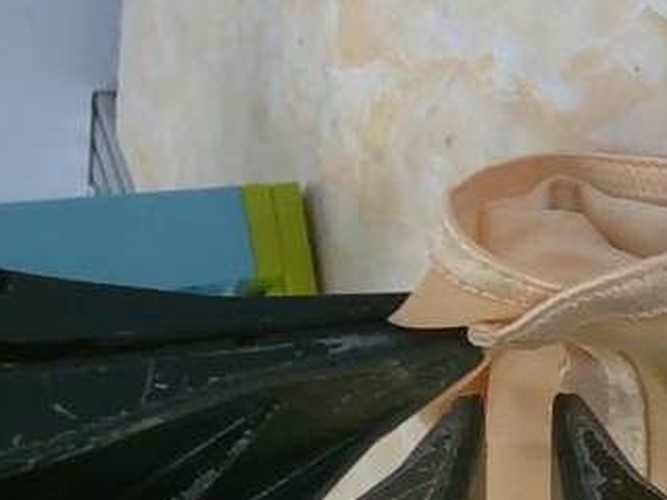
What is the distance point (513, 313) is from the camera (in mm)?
133

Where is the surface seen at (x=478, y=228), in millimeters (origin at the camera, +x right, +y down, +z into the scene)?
(24, -4, 151)

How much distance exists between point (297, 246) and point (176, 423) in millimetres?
179

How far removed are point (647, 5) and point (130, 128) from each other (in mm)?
483

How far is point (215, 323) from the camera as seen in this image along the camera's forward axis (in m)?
0.16

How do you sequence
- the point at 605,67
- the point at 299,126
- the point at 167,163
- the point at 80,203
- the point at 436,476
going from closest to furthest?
the point at 436,476 < the point at 605,67 < the point at 80,203 < the point at 299,126 < the point at 167,163

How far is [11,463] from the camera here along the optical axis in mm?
133

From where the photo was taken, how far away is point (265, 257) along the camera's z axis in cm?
31.5

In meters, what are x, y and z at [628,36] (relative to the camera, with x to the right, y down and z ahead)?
(0.056, -0.041, 0.165)

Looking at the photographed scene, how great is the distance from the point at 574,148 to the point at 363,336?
0.06m

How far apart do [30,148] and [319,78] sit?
46.5 centimetres

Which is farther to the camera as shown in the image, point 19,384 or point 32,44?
point 32,44

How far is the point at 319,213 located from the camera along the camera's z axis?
318mm

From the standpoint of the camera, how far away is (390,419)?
0.536 ft

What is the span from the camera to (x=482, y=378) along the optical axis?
0.517ft

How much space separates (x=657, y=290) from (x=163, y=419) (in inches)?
2.95

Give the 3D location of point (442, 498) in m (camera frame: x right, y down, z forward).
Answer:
(0.012, 0.027, 0.096)

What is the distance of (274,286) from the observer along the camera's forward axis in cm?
32.3

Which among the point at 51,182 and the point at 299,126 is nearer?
the point at 299,126

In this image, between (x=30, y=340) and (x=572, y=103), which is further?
(x=572, y=103)

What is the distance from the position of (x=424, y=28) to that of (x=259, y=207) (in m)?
0.10

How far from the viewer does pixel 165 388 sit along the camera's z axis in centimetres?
14.6

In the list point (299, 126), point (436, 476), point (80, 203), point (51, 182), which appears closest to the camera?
point (436, 476)
